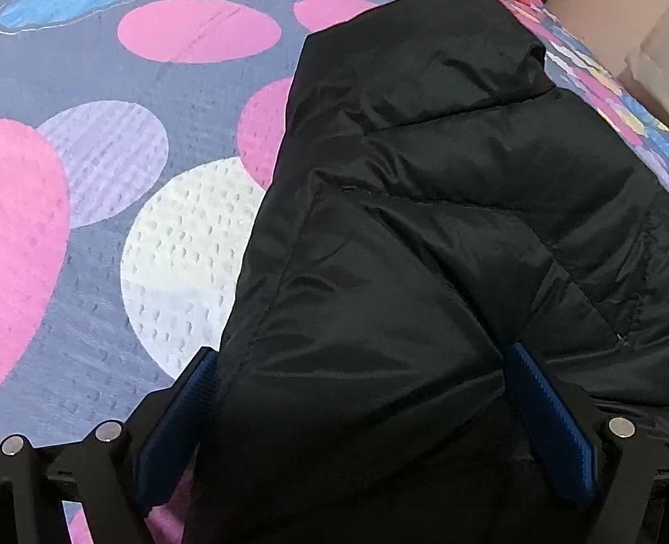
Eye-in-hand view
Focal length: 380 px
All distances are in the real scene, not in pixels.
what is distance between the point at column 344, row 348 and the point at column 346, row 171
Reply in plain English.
Straight-line distance, the point at column 344, row 348 to the point at column 346, row 171: 5.8 centimeters.

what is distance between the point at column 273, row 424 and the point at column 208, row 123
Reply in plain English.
Straight-line distance, the point at column 273, row 424 to the point at column 208, row 123: 16.2 centimeters.

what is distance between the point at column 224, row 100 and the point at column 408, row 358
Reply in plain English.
Straight-line distance, the point at column 224, row 100 to the point at column 408, row 358: 18.1 centimeters.

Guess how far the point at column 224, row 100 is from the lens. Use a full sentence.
From the lens, the point at column 224, row 100 is about 20.1 centimeters away.

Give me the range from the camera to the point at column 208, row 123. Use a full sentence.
Along the camera's viewing axis, the point at column 208, row 123 is 18.8 centimeters out.

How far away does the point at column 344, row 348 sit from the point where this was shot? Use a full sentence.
From where the picture was taken, the point at column 344, row 348 is about 9.6 centimeters away.

